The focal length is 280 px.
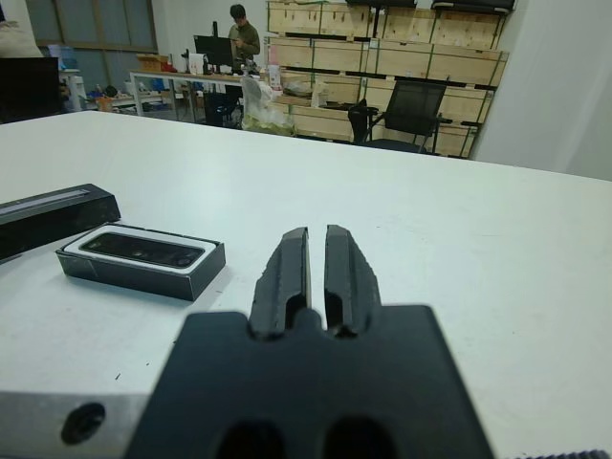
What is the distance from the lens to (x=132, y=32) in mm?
4087

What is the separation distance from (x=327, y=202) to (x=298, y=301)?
0.991ft

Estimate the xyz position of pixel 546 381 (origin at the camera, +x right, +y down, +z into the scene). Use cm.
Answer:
(14.0, 8.2, 16.9)

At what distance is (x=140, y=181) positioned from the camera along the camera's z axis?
0.381 meters

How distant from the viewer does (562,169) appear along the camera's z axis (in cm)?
218.5

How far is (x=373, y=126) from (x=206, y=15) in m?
3.136

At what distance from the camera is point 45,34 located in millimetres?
3291

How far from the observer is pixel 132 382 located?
0.481 feet

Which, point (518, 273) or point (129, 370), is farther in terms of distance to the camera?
point (518, 273)

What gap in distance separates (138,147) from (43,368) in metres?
0.474

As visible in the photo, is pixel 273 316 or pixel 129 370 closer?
pixel 273 316

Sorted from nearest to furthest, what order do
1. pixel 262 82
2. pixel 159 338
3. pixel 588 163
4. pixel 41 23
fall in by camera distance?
1. pixel 159 338
2. pixel 588 163
3. pixel 262 82
4. pixel 41 23

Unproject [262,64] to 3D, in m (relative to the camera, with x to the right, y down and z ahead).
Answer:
(-0.578, -1.958, 3.063)

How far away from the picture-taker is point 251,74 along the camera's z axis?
9.743ft

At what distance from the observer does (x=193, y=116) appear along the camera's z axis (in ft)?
12.056

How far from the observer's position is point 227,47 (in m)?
3.262

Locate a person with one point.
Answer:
(239, 29)

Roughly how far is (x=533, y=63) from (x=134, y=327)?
2824 mm
